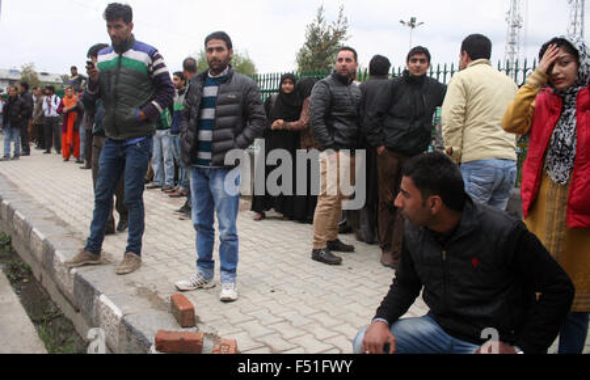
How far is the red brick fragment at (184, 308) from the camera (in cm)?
345.0
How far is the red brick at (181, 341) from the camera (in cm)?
300.2
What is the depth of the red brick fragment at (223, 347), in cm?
300.4
